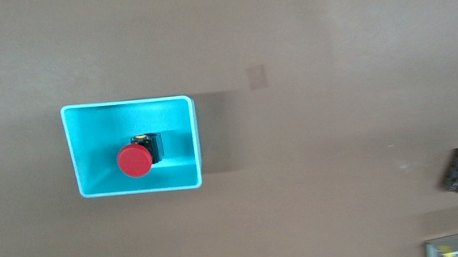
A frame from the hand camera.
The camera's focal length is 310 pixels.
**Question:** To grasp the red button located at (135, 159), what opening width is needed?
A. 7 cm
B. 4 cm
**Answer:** B

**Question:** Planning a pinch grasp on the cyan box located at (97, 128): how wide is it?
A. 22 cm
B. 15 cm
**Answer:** B

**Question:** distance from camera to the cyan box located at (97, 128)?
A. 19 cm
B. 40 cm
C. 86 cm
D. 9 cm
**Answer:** B

